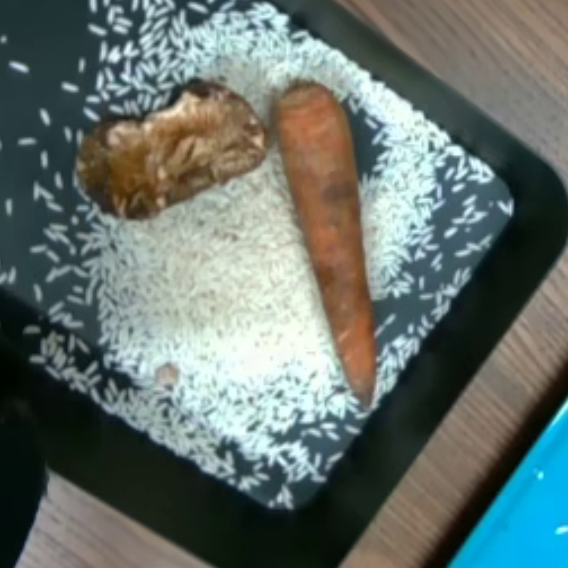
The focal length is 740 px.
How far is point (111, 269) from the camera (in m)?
0.28
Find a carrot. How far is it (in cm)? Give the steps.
Pixel: (314, 131)
Edge pixels: (305, 83), (365, 406)
Size in the image = sqrt((365 - 305)**2 + (406 - 83)**2) = 329 px
True size ~ 12.6 cm
Distance = focal length * true size / size in the image = 740 * 12.6 / 329 = 28.3 cm
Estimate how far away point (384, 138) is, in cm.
29.1
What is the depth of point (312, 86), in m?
0.27
